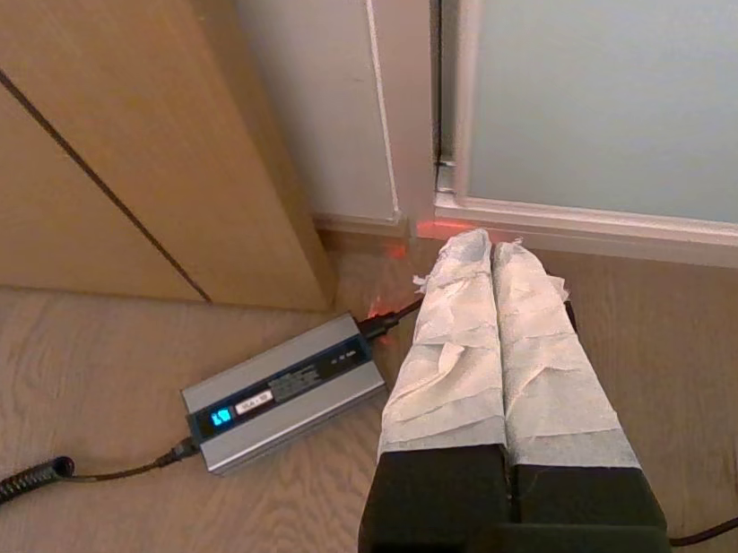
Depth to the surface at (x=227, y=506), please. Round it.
71cm
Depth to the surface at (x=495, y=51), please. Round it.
53cm
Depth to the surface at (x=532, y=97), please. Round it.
57cm
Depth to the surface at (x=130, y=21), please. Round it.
35cm
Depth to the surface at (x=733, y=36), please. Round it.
47cm
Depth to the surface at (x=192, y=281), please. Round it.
72cm
